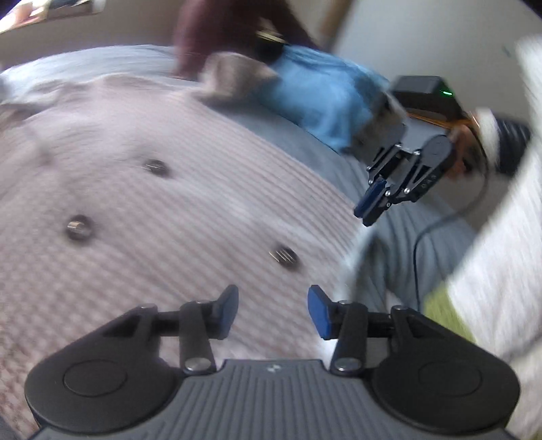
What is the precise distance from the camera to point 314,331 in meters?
0.218

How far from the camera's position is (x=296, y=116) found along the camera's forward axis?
58.8cm

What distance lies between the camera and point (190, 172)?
0.960 feet

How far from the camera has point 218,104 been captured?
1.594ft

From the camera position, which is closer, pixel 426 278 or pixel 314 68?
pixel 426 278

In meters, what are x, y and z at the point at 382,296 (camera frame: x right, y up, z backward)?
(0.146, -0.090, -0.315)

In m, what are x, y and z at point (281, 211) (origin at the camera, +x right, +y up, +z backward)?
(0.008, 0.023, -0.315)

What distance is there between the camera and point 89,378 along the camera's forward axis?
44 millimetres

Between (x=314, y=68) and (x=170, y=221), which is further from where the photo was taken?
(x=314, y=68)

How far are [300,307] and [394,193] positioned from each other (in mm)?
168

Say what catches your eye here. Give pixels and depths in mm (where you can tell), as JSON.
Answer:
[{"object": "dark maroon cloth", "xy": [210, 30], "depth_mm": 535}, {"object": "grey-blue bed sheet", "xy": [400, 244], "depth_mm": 416}, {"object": "pale pink ribbed knit garment", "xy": [169, 142], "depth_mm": 312}, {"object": "blue cloth", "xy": [322, 98], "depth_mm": 554}, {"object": "black cable", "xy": [437, 225]}]

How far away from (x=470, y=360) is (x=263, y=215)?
0.865 ft

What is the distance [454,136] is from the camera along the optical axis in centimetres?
22.6

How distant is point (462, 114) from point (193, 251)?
0.337m

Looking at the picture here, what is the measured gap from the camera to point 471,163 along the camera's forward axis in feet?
0.856

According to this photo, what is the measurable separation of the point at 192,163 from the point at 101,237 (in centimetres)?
15.8

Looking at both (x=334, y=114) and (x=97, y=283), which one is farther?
(x=334, y=114)

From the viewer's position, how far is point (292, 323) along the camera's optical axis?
0.705 feet
